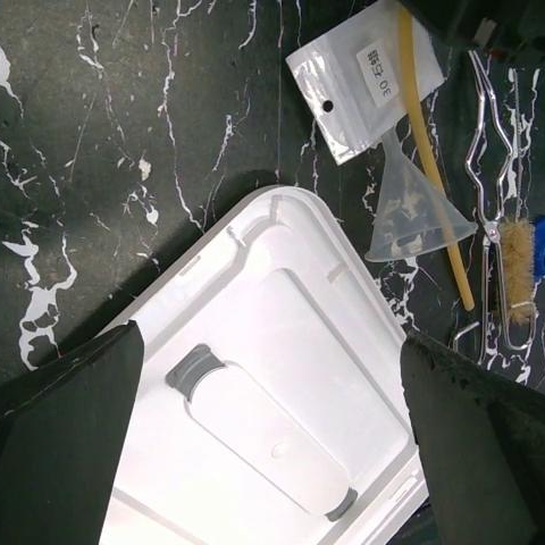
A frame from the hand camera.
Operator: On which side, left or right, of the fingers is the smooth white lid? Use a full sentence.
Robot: In this image, the smooth white lid sits on the gripper's left.
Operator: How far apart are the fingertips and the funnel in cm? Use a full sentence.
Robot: The gap from the gripper tips to the funnel is around 18.8 cm.
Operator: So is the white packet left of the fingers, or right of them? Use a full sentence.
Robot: The lateral correction needed for the white packet is to the right.
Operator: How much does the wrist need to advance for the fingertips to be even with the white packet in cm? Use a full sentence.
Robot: The along-axis distance from the fingertips to the white packet works out to 15.2 cm.
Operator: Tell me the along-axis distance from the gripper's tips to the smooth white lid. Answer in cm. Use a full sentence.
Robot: Only counting the approach direction, the smooth white lid is forward of the fingertip plane by 2.5 cm.
